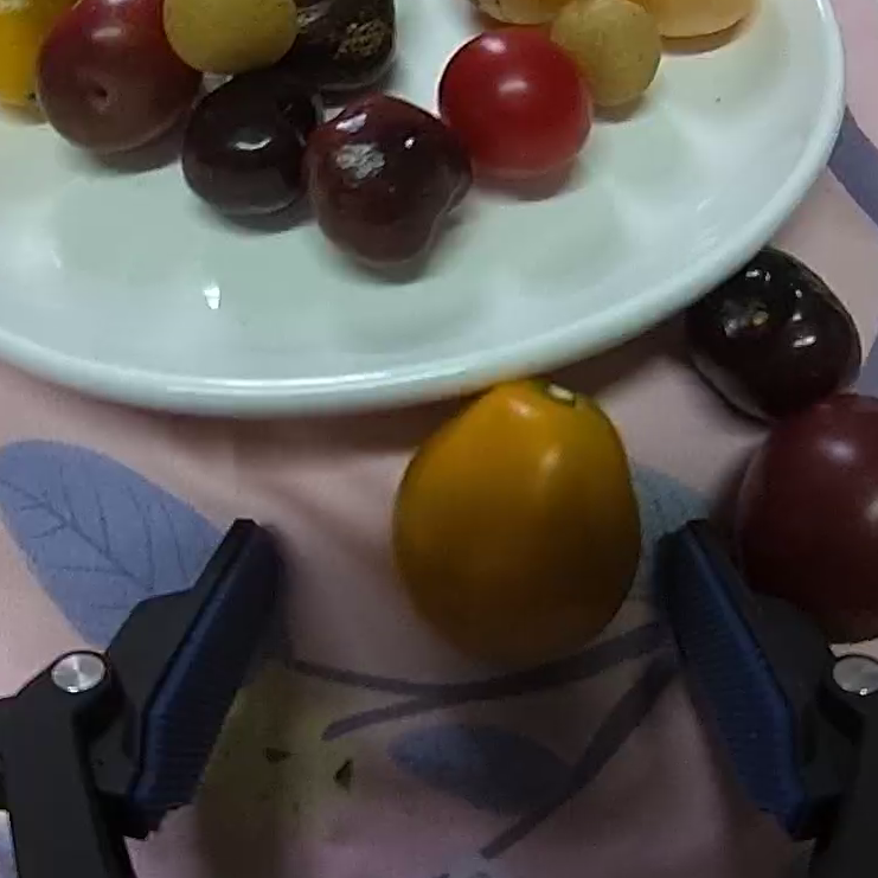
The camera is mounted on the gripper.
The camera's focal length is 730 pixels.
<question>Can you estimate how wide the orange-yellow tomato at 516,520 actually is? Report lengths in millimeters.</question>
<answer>About 38 millimeters.</answer>
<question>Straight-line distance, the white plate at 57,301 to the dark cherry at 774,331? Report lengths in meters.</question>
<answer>About 0.136 meters.</answer>
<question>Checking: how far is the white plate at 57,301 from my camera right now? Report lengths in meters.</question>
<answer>About 0.129 meters.</answer>
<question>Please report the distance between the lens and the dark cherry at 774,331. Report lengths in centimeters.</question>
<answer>About 11.9 centimeters.</answer>
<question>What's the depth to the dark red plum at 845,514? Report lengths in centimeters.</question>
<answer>About 9.5 centimeters.</answer>
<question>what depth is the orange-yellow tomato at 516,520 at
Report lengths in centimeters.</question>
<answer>About 9.2 centimeters.</answer>
